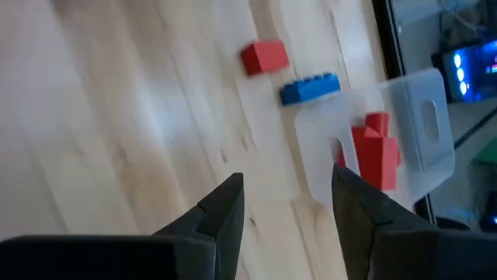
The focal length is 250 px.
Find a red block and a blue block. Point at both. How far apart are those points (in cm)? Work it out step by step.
Red block: pixel (265, 58), depth ≈ 25.4 cm
Blue block: pixel (311, 88), depth ≈ 27.2 cm
Difference across the image ≈ 5.7 cm
Depth difference = 27.2 - 25.4 = 1.8 cm
Straight-line distance = √(difference across the image² + depth difference²) = √(5.7² + 1.8²) = 6.0 cm
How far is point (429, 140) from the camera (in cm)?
35.1
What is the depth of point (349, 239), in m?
0.087
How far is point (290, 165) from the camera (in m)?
0.295
